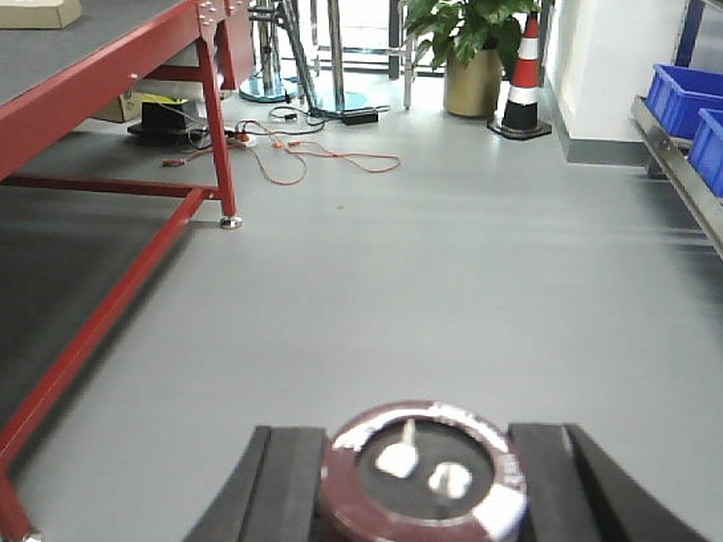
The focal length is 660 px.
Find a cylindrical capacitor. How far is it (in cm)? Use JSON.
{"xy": [425, 494], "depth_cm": 9.3}
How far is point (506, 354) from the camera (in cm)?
180.7
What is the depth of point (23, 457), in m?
1.448
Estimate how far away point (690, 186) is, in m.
1.992
